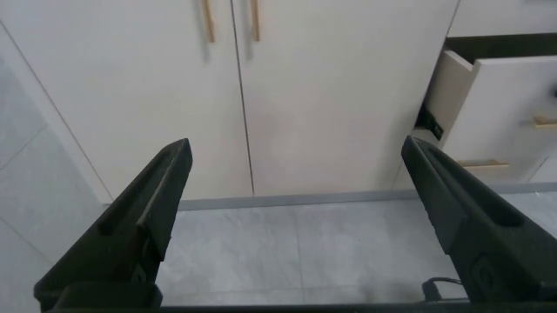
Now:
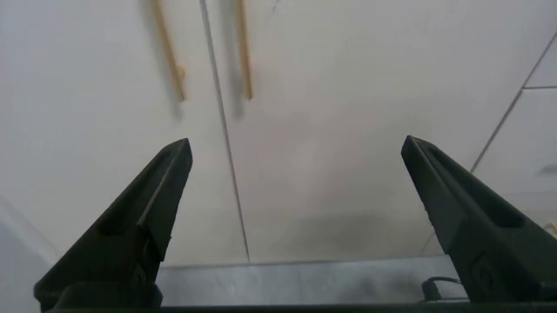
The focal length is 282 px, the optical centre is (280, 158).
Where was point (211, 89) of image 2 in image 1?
[231, 36]
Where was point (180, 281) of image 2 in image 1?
[196, 218]
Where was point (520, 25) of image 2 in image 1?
out of view
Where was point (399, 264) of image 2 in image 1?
[376, 206]
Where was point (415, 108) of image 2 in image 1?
[370, 53]
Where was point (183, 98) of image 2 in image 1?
[212, 40]
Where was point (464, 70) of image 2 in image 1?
[400, 24]
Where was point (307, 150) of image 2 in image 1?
[297, 86]
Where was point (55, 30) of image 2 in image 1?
out of view
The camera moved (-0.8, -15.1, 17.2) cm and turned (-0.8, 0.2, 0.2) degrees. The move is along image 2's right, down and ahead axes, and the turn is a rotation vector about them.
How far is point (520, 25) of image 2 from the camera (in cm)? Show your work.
Same point in image 1: out of view, so can't triangulate
Depth ~ 31.8 cm
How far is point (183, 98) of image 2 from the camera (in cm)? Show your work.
Same point in image 1: (212, 40)
Lens distortion: small
With the camera's turn undone = (212, 40) rotated by (0.8, -0.2, -0.2) degrees = (210, 35)
Disparity in y = 35 - 98 = -63 px
Pixels from centre = 35 - 158 = -123 px
Depth = (focal length * move down - pixels from centre * move ahead) / disparity = (282 * (-15.1) - (-123) * 17.2) / (-63) = (-4258.2 - (-2115.6)) / (-63) = -2142.6 / (-63) = 34.0 cm
